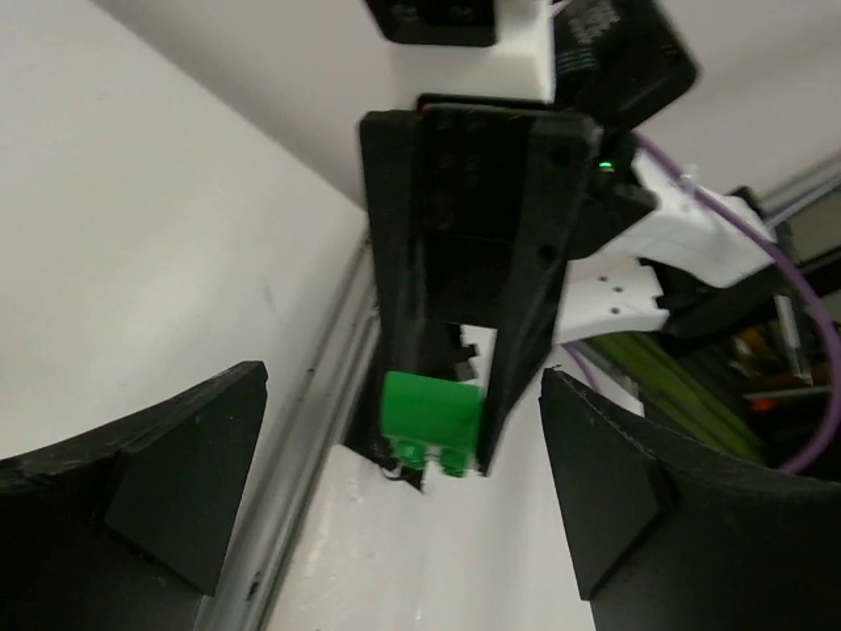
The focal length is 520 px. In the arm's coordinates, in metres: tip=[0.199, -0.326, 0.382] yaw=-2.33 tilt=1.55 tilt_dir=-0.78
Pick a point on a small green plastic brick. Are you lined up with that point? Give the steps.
Small green plastic brick: at (430, 414)
Where the gripper would land if lowered vertically: (113, 579)
Offset right in the picture: about 0.023 m
Offset up in the picture: about 0.001 m
Picture right, in the arm's axes = (cos(yaw), sin(yaw)) = (cos(-2.33), sin(-2.33)) = (-0.688, -0.725)
Picture up, in the arm's axes = (-sin(yaw), cos(yaw)) = (0.725, -0.688)
Move = offset right * picture right + offset up * picture up = 0.023 * (-0.688, -0.725) + 0.001 * (0.725, -0.688) = (-0.015, -0.017) m
Target = tip + move = (0.199, -0.326) + (-0.015, -0.017) = (0.184, -0.343) m
Length of the move = sqrt((-0.015)^2 + (-0.017)^2) = 0.023 m
Lined up (within 0.02 m)? 0.023 >= 0.02, so no
